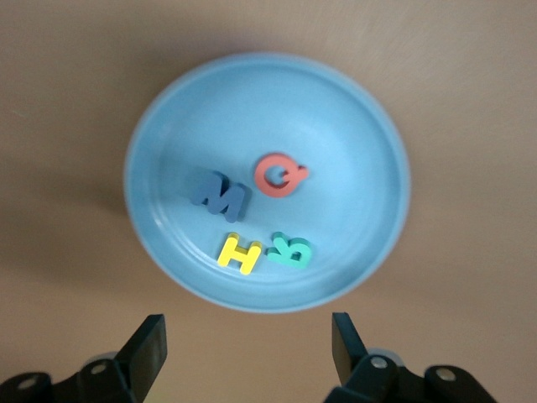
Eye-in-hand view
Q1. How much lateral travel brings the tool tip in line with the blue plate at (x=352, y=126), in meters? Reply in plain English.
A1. Compared with the fingertips, the blue plate at (x=352, y=126) sits off to the side by 0.066 m right.

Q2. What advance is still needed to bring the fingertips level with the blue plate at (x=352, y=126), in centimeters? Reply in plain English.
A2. The remaining forward travel before the fingers are even with the blue plate at (x=352, y=126) is 6.4 cm.

